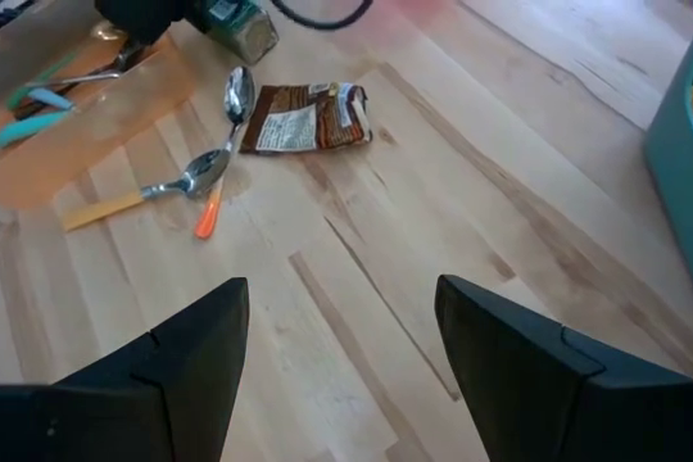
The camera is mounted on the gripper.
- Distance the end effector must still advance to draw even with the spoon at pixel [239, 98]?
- Still 320 millimeters.
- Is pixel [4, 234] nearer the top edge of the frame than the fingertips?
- Yes.
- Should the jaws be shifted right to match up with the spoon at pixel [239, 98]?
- No
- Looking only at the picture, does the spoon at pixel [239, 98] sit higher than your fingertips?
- Yes.
